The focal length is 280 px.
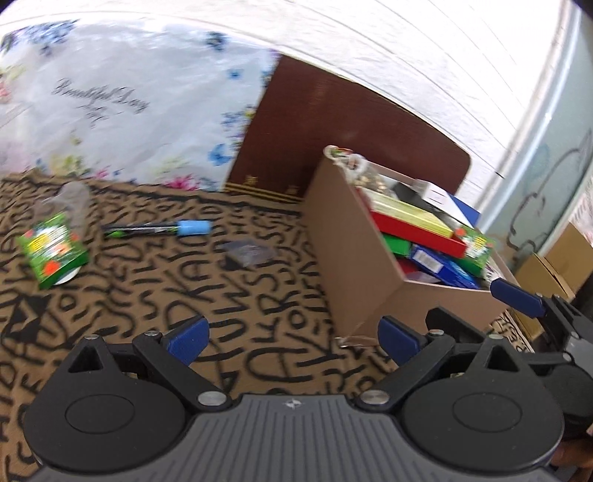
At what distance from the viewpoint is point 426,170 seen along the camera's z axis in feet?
1.633

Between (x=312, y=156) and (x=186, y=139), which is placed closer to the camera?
(x=186, y=139)

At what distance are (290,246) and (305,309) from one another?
10.3cm

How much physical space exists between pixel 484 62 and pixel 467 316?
55.0 cm

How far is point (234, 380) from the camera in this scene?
0.210m

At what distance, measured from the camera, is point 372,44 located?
348 mm

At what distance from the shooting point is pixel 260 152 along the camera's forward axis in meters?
0.405

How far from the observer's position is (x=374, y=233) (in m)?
0.256

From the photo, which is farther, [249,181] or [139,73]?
[249,181]

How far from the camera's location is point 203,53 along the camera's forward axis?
28.0 cm

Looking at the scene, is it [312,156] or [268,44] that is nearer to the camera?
[268,44]

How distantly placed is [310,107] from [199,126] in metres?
0.164

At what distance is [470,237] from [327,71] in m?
0.313

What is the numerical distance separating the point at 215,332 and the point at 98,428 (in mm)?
205

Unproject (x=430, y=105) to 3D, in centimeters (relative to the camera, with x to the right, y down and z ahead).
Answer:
(27.7, -29.2, 44.7)

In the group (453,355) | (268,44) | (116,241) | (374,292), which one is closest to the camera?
(453,355)

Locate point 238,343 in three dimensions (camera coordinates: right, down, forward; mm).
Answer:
(-50, 85, 241)

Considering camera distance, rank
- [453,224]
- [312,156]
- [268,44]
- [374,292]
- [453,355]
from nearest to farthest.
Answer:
[453,355] → [374,292] → [268,44] → [453,224] → [312,156]

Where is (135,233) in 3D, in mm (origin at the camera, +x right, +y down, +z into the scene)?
(-177, -21, 277)

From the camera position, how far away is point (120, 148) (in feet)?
1.095

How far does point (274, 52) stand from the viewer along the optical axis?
30.6cm

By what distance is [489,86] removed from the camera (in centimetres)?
43.2

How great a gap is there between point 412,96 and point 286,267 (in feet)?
1.319
